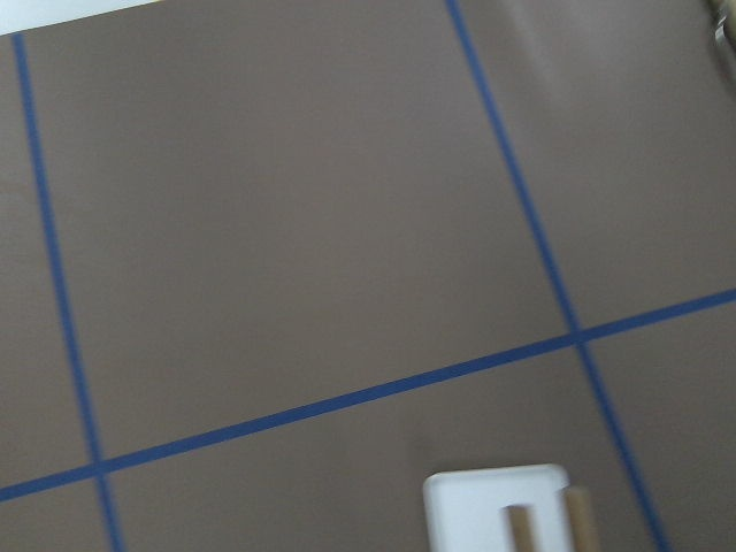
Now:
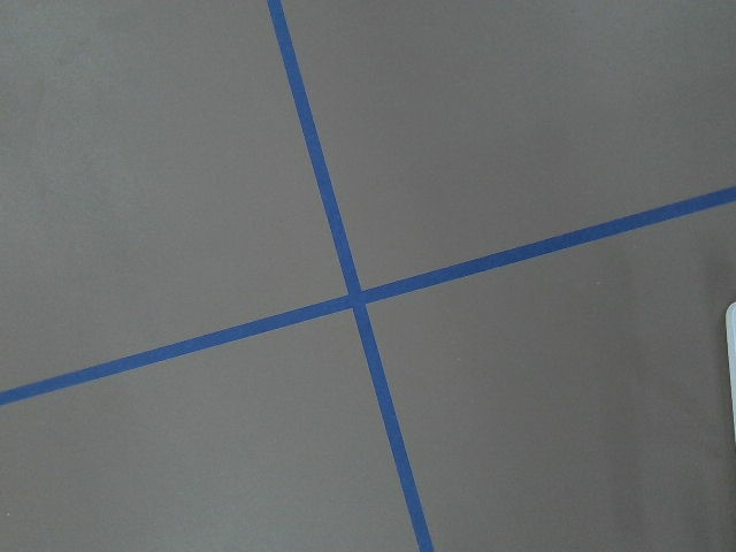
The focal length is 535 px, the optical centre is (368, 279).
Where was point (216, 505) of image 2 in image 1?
out of view
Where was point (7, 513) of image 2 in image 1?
out of view
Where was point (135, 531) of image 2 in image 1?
out of view
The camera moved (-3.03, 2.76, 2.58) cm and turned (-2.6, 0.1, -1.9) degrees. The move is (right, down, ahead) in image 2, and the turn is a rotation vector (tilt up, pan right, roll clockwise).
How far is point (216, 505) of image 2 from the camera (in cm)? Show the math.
In image 1: out of view, so can't triangulate
Estimated depth ≈ 39.3 cm
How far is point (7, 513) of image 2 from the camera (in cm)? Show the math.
In image 1: out of view, so can't triangulate
Estimated depth ≈ 40.5 cm
